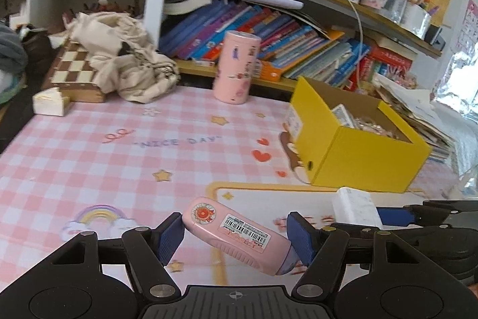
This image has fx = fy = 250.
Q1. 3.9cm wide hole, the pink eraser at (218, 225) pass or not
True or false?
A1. true

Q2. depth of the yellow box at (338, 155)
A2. 36.8cm or so.

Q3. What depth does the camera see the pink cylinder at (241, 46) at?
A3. The pink cylinder at (241, 46) sits about 50.1cm away.

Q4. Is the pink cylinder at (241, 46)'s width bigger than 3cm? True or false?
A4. true

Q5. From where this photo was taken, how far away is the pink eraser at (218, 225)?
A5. The depth is 13.7cm.

